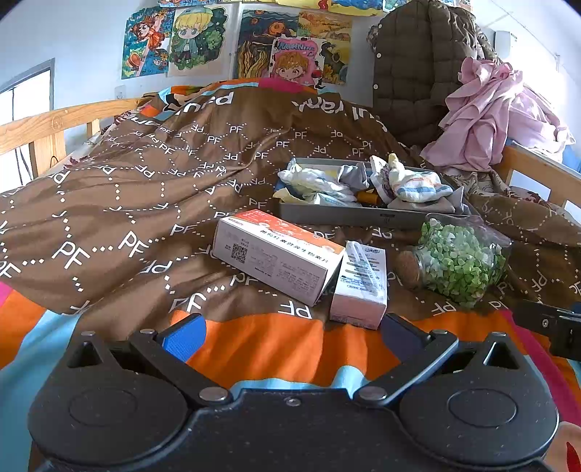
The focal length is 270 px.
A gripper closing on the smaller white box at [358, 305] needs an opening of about 5.1cm.
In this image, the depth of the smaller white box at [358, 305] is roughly 25.0cm.
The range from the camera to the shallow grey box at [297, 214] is 41.6cm.
